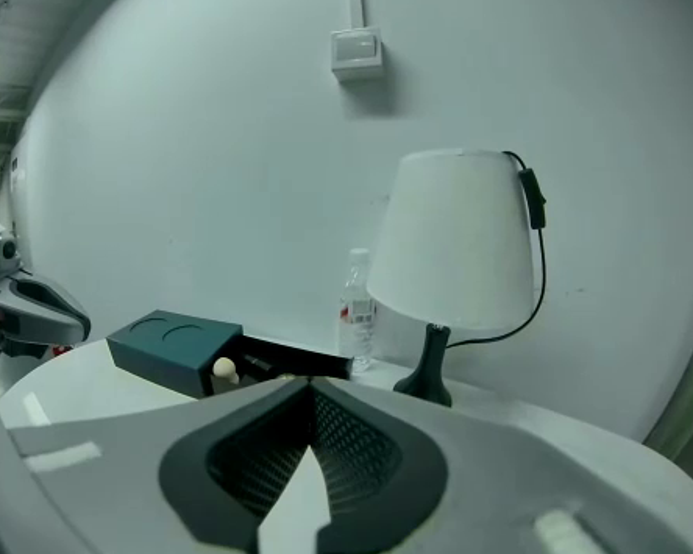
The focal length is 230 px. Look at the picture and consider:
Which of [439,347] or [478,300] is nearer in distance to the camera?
[478,300]

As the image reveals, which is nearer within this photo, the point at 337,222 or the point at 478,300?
the point at 478,300

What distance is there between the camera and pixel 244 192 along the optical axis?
0.452 meters

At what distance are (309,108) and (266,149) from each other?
0.389ft

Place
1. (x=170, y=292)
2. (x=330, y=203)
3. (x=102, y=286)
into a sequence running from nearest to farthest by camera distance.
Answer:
1. (x=330, y=203)
2. (x=170, y=292)
3. (x=102, y=286)

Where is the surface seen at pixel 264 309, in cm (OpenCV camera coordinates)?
(-18.7, 7.7, 51.6)

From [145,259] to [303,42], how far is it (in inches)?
28.95

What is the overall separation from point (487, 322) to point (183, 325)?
1.658ft

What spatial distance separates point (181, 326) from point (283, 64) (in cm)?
57.6

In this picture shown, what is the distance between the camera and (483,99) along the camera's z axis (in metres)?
0.314

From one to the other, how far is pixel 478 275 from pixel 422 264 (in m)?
0.055

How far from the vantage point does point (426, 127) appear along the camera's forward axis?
350mm

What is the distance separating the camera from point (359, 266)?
1.291ft

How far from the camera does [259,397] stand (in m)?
0.084

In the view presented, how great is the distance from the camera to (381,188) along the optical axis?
1.294 feet

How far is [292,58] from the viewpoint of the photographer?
35.1cm

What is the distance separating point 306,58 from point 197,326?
0.582m

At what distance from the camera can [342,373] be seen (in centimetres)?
41.1

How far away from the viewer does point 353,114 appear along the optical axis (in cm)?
36.8

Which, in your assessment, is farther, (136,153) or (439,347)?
(136,153)

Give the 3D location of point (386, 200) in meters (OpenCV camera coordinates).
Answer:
(0.071, -0.133, 0.399)

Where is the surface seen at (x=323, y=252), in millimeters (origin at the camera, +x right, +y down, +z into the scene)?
(-43, -48, 448)

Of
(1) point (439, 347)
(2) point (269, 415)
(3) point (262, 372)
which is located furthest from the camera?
(3) point (262, 372)
